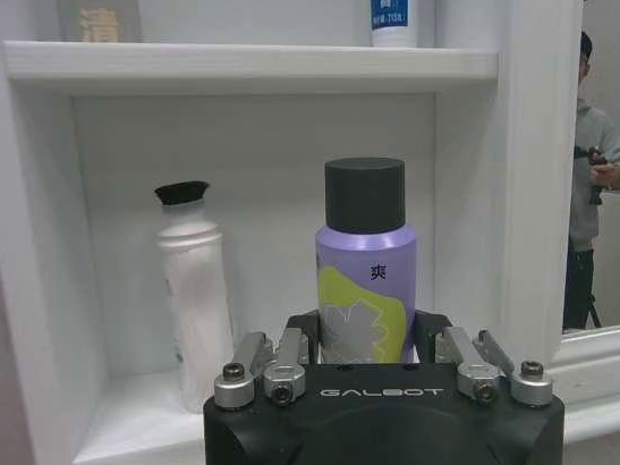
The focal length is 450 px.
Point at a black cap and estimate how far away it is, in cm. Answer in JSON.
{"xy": [179, 193], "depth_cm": 26.6}
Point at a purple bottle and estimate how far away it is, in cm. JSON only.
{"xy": [366, 244], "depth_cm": 16.7}
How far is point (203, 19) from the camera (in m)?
0.299
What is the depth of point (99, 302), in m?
0.319
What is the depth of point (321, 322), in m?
0.188
